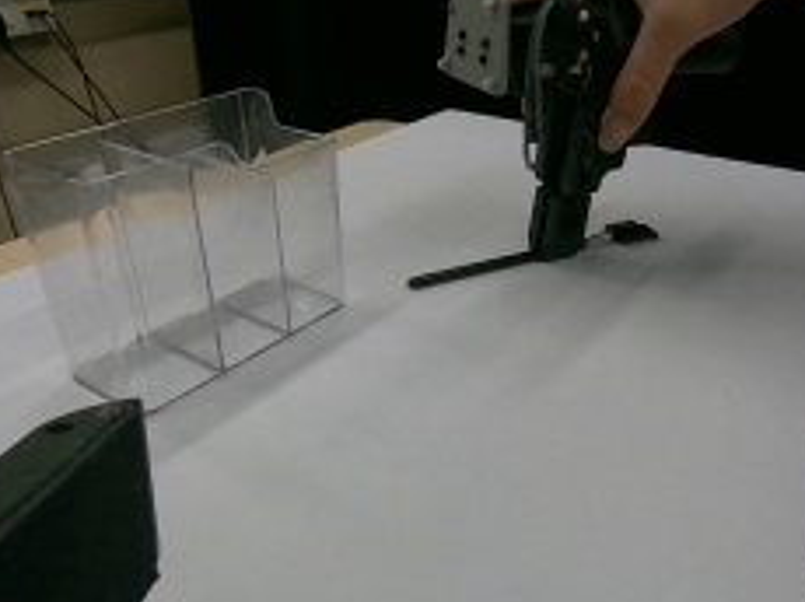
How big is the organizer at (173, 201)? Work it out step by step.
True size: about 13.1 cm
Opposite edges: (47, 289), (338, 212)
Size in pixels = sqrt((338 - 47)^2 + (289 - 212)^2) = 301 px
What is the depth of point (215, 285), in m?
0.316
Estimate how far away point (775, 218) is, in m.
0.490
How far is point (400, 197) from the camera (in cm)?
52.7
